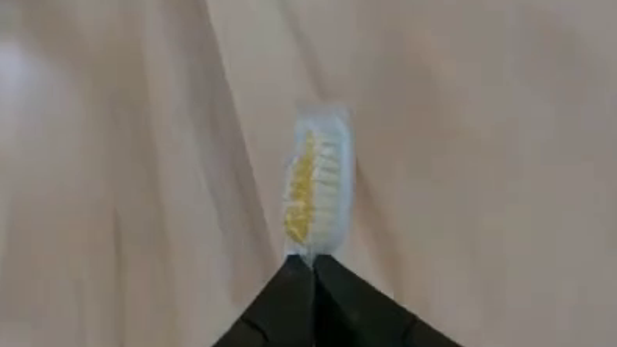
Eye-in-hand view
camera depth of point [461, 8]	25.7 cm
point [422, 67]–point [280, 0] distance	10.0 cm
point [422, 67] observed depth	24.3 cm
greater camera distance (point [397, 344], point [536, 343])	point [536, 343]
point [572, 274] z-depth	17.8 cm
